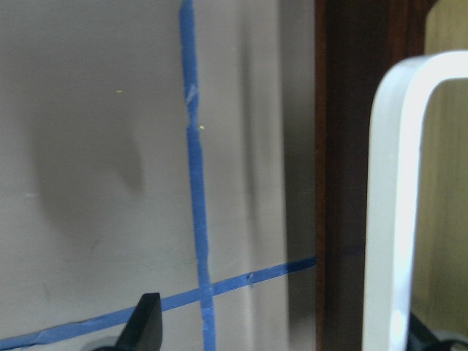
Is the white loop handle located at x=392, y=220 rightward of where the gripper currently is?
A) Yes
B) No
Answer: A)
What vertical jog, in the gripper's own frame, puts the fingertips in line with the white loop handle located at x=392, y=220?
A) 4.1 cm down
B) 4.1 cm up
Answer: B)
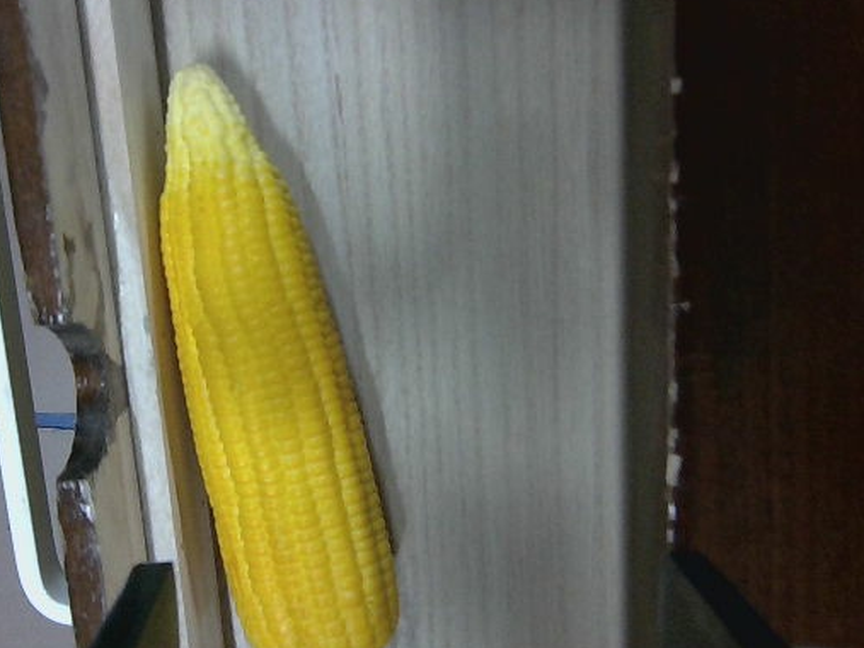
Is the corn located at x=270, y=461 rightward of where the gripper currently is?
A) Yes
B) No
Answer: B)
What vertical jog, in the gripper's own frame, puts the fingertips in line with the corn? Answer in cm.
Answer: 1.9 cm up
